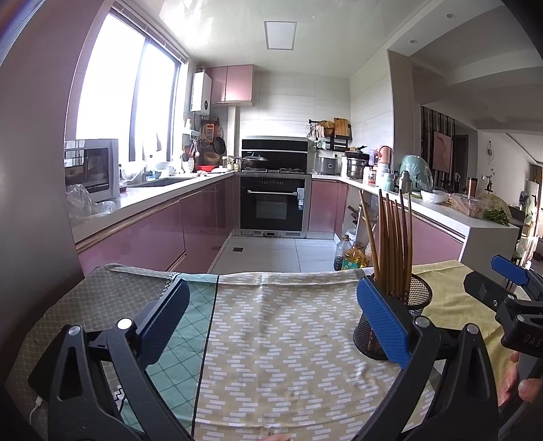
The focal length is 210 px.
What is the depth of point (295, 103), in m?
2.629
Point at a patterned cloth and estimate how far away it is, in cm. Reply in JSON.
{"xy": [282, 339], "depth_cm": 25.4}
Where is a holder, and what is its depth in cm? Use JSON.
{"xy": [419, 299], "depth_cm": 20.7}
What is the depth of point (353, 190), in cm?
202.6
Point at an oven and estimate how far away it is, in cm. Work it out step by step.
Position in the image: (275, 204)
Opposite edges: (239, 203), (308, 206)
Size in pixels = √((308 - 239)² + (206 - 203)²) = 69 px
Actual size ≈ 82.5 cm
Distance from the camera = focal length × actual size / size in pixels = 210 × 82.5 / 69 = 251.1 cm
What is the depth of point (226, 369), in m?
0.198
